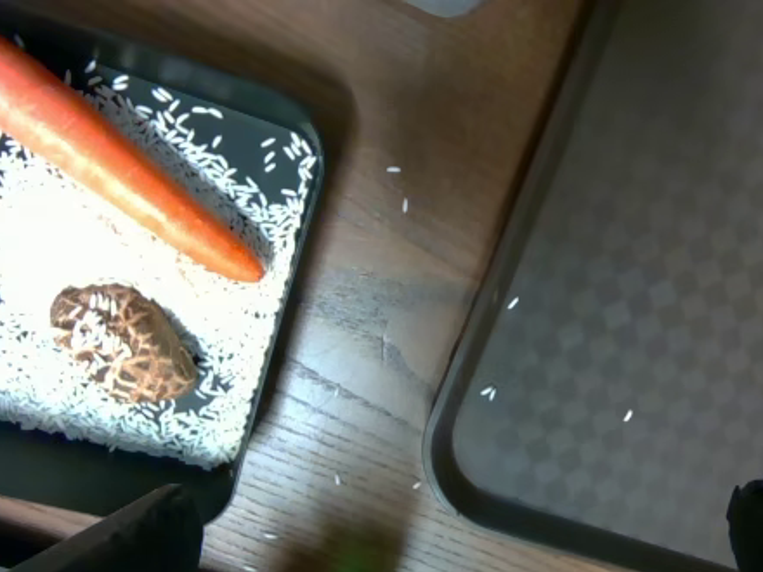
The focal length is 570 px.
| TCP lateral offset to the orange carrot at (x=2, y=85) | left 17 cm |
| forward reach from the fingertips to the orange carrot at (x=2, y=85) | 15 cm |
